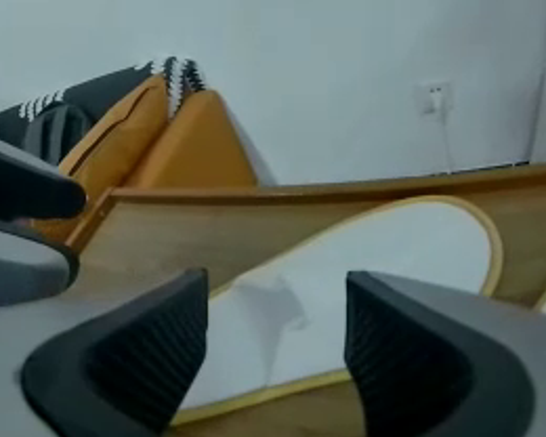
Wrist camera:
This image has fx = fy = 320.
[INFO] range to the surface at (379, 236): 8.8 inches
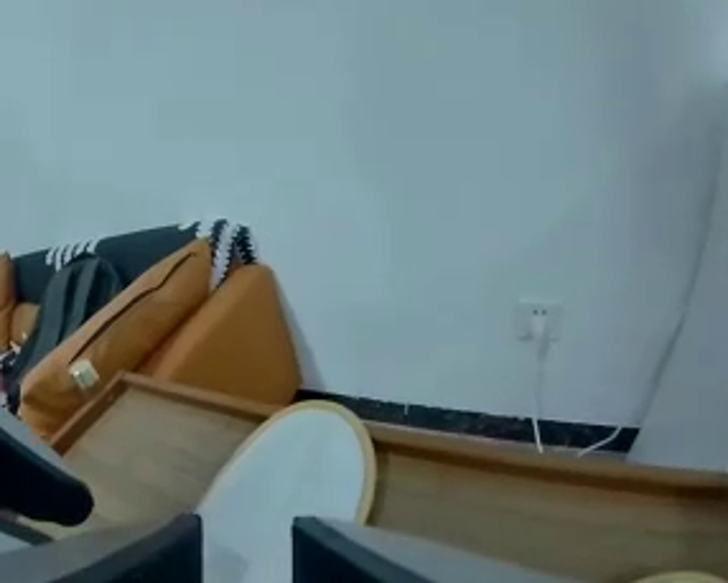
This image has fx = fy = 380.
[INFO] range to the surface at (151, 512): 8.6 inches
